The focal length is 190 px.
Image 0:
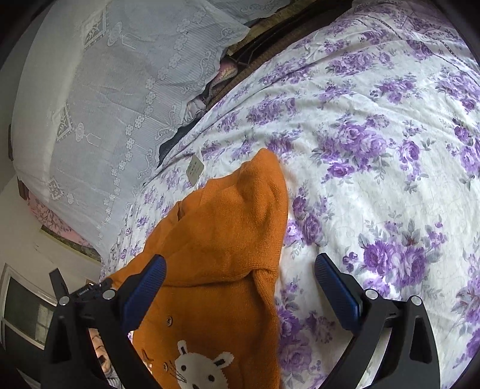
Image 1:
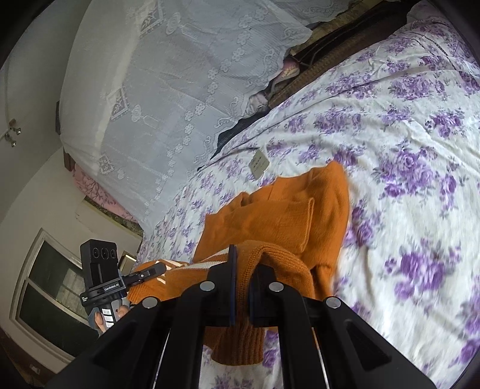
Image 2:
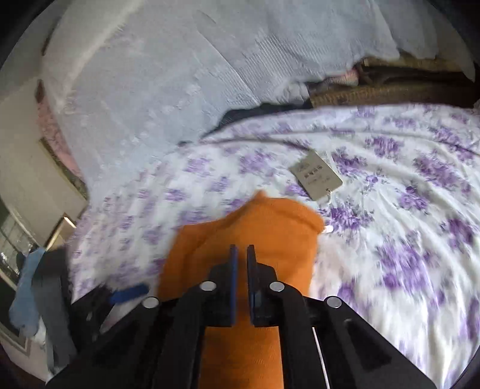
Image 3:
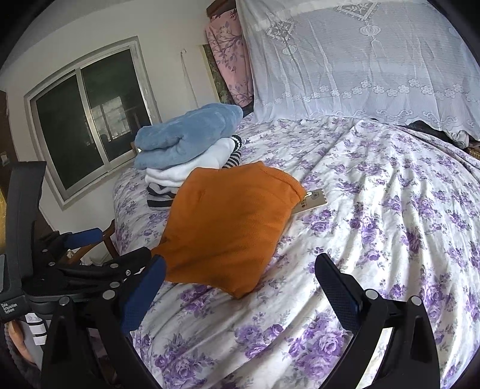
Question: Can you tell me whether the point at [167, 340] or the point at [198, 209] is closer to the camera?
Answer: The point at [167, 340]

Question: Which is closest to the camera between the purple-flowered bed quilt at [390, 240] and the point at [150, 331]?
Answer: The point at [150, 331]

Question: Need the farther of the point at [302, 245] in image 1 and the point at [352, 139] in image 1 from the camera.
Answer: The point at [352, 139] in image 1

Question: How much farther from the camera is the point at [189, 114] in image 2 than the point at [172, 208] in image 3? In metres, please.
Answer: 0.317 meters

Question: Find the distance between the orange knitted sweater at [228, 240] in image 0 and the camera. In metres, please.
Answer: About 0.167 meters

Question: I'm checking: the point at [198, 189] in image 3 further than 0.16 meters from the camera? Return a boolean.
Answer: True

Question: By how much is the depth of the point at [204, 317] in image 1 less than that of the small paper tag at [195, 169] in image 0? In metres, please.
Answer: 0.313 meters

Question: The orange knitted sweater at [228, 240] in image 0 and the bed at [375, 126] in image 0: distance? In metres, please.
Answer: About 0.167 meters

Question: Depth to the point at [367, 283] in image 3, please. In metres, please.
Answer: About 0.145 meters

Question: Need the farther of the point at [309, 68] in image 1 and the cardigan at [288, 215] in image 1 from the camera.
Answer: The point at [309, 68] in image 1

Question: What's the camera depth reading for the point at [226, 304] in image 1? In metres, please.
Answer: About 0.069 meters

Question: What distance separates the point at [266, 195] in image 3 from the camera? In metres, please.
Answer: About 0.248 meters

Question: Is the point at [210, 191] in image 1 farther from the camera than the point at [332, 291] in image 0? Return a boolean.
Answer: True

